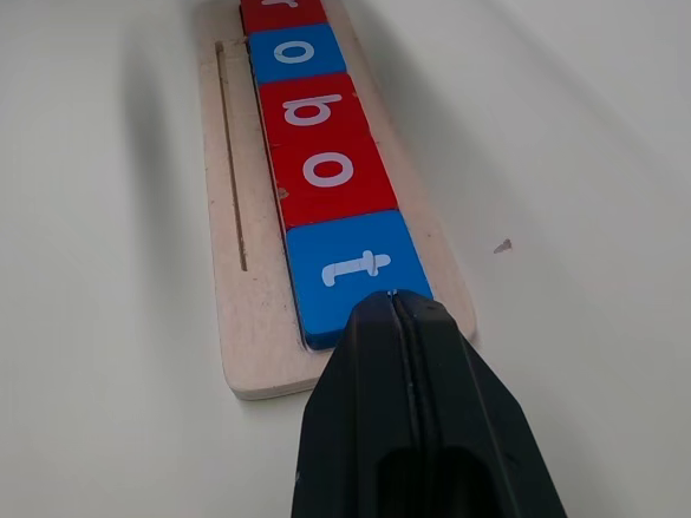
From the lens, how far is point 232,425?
0.113 meters

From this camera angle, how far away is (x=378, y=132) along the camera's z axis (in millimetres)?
161

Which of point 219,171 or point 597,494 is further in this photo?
point 219,171

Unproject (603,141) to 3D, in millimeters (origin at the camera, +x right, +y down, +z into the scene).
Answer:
(93, -43, 168)

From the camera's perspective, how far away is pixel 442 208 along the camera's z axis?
0.493 ft

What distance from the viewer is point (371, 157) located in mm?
143

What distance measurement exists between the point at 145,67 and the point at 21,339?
117 mm

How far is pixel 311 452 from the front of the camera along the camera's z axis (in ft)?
0.205

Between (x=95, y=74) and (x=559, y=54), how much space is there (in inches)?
7.53

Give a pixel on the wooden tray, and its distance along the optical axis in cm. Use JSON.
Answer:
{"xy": [252, 334], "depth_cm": 12.1}

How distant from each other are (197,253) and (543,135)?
0.419 ft

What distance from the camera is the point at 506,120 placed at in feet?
0.567

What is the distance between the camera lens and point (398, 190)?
0.148 m

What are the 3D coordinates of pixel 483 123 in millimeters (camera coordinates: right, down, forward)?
(51, -50, 172)

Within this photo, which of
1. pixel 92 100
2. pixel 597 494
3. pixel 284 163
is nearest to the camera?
pixel 597 494

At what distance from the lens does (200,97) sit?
17.7 cm

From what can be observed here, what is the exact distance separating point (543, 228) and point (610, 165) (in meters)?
0.041
